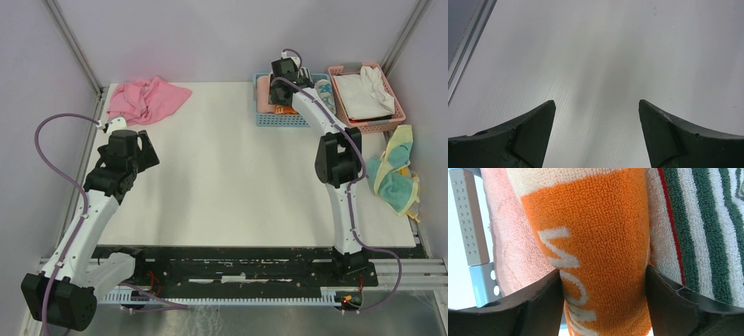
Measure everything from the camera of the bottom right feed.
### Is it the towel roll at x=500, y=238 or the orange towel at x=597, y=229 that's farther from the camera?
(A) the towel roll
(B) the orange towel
(A) the towel roll

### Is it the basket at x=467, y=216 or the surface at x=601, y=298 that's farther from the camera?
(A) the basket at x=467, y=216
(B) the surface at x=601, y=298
(A) the basket at x=467, y=216

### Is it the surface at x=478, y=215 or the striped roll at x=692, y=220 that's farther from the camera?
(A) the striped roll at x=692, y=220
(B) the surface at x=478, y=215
(B) the surface at x=478, y=215

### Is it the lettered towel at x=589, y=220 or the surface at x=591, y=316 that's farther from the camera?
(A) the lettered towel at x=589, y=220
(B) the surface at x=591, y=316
(B) the surface at x=591, y=316

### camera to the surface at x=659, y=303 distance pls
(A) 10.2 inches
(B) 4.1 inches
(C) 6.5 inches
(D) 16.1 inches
(B) 4.1 inches

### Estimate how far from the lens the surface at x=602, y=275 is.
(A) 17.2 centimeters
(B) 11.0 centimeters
(B) 11.0 centimeters

